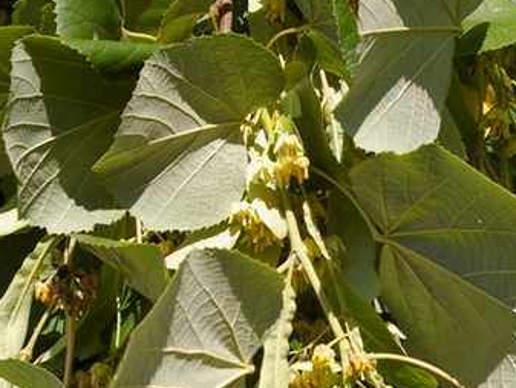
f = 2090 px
- Distance (pixel [58, 60], the yellow flower @ [290, 160]): 0.093 m
- camera range to the yellow flower @ [290, 160]: 0.647 m
- camera depth of pixel [378, 11]: 0.669 m
